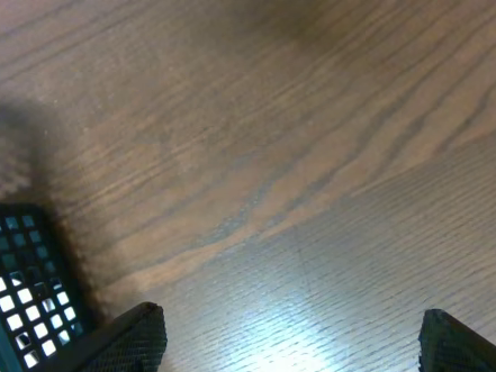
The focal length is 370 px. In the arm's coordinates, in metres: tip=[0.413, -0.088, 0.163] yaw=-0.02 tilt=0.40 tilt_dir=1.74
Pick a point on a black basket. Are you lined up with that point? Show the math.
Black basket: at (12, 312)
Where the gripper would land: (309, 239)
Gap right in the image ≈ -0.171 m
Gap up in the image ≈ -0.037 m
Image right, in the arm's axes = (cos(yaw), sin(yaw)) = (cos(-0.02), sin(-0.02)) = (1.000, -0.020)
Image up, in the arm's axes = (-sin(yaw), cos(yaw)) = (0.020, 1.000)
Move = gap right × image right + gap up × image up = -0.171 × (1.000, -0.020) + (-0.037) × (0.020, 1.000) = (-0.172, -0.034) m
New position = tip + move = (0.413, -0.088) + (-0.172, -0.034) = (0.241, -0.122) m
Distance to move = √((-0.172)² + (-0.034)²) = 0.175 m
Lined up (within 0.02 m)? 0.175 ≥ 0.02, so no
